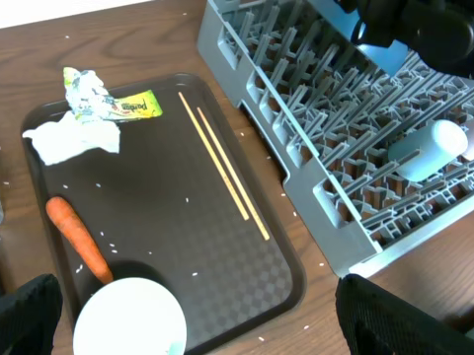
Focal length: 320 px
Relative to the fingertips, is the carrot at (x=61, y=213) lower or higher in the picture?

higher

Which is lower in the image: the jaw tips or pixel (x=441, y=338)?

pixel (x=441, y=338)

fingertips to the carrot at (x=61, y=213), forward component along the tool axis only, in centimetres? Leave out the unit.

27.4

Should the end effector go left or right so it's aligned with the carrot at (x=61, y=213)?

left

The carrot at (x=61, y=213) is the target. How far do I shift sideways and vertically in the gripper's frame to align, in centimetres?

17.6 left, 14.7 down

